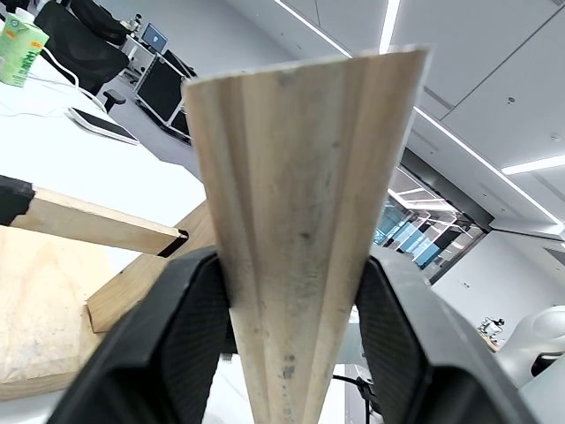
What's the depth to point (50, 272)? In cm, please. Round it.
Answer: Somewhere near 25 cm.
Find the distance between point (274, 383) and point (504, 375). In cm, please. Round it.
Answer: roughly 8 cm
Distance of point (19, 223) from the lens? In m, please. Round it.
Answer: Its depth is about 0.13 m.
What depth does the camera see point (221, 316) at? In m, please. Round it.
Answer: About 0.08 m from the camera.
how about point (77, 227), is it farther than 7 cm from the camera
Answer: yes
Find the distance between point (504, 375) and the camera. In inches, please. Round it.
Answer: The depth is 2 in.
